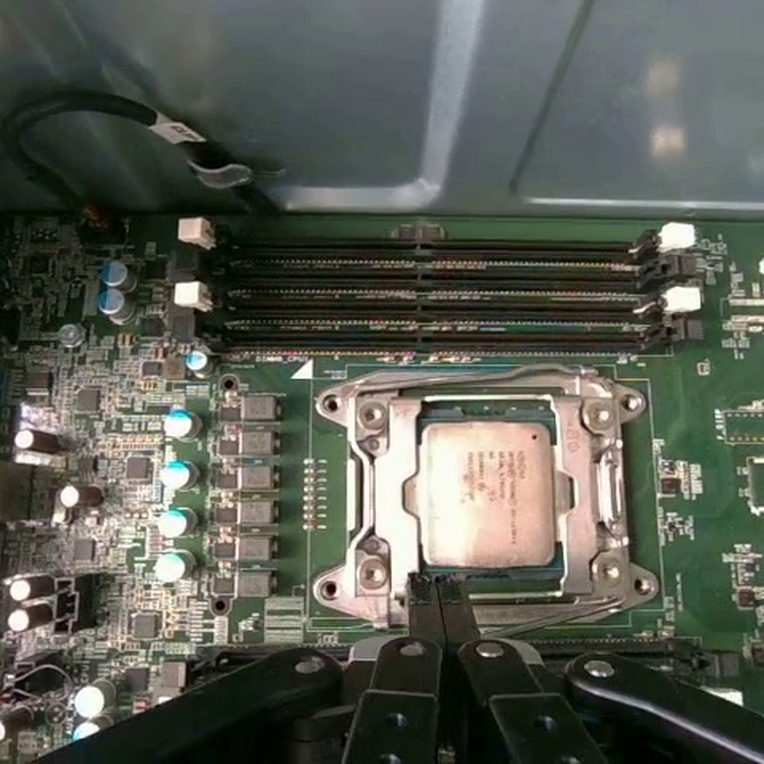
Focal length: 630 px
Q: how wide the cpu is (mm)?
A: About 41 millimeters
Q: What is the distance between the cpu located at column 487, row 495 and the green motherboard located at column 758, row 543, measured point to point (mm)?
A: About 88 millimeters
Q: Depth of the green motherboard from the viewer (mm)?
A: About 196 millimeters
